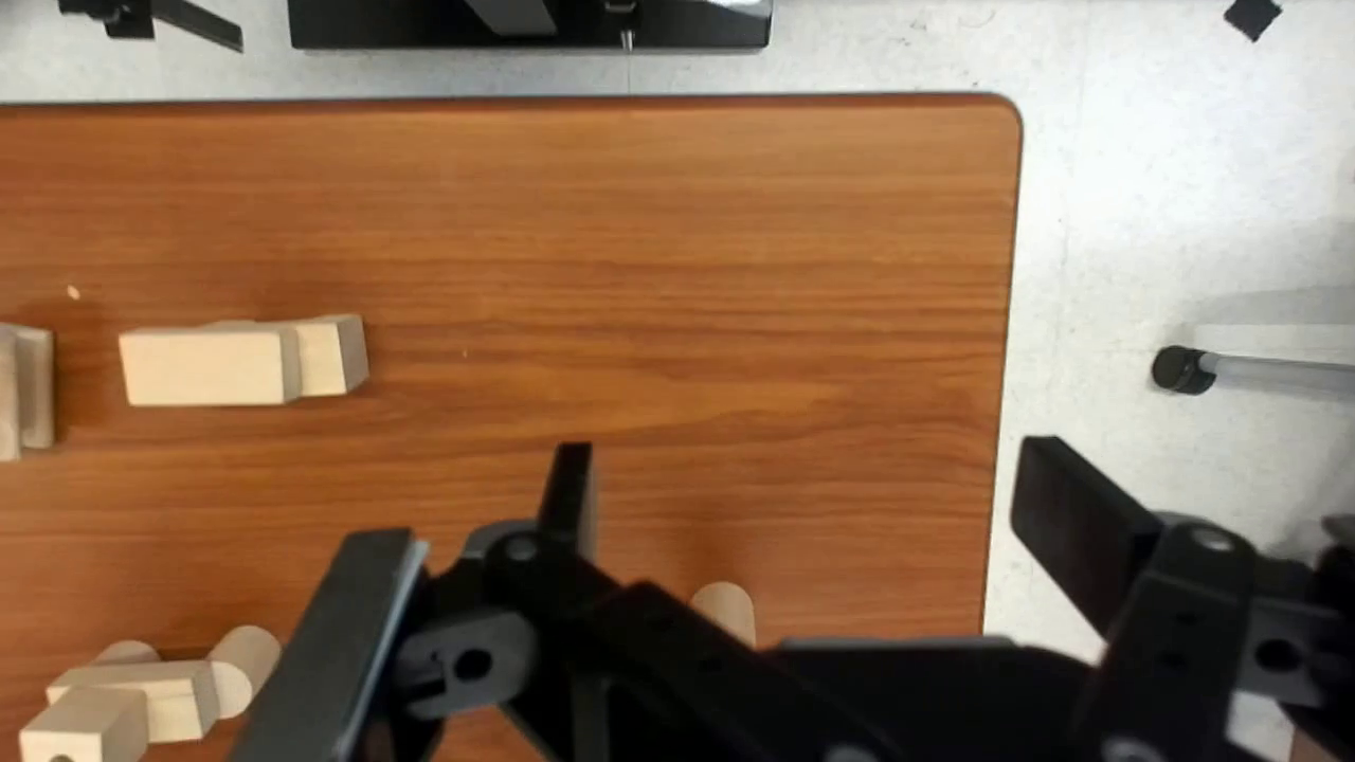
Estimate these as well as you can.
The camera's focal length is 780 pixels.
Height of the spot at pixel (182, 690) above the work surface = 4.3 cm.
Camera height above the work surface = 34.0 cm.
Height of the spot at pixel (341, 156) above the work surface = 0.0 cm.
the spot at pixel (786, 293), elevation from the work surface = 0.0 cm.
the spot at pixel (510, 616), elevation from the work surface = 24.4 cm.
